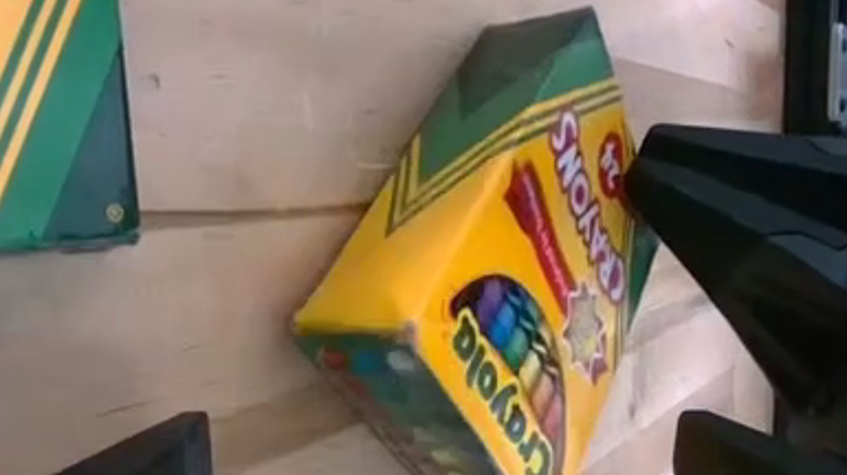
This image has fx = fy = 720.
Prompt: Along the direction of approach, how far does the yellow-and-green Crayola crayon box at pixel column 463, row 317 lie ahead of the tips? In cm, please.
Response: 1.8 cm

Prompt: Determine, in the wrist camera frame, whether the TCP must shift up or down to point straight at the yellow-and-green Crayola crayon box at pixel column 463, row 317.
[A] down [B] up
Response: [B] up

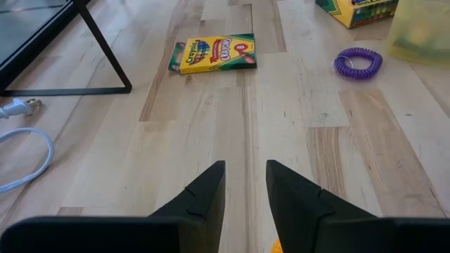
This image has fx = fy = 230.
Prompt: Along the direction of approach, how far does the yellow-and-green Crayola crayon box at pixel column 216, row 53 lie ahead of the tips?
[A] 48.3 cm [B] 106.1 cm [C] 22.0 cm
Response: [C] 22.0 cm

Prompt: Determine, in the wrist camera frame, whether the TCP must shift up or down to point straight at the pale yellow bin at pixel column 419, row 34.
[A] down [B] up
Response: [B] up

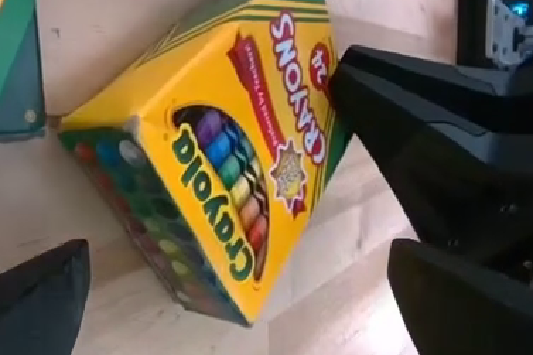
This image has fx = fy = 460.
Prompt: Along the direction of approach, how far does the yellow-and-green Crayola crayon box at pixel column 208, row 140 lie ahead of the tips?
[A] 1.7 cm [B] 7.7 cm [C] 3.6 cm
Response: [A] 1.7 cm

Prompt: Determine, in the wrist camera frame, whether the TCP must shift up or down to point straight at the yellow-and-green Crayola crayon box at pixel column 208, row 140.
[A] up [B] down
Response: [A] up

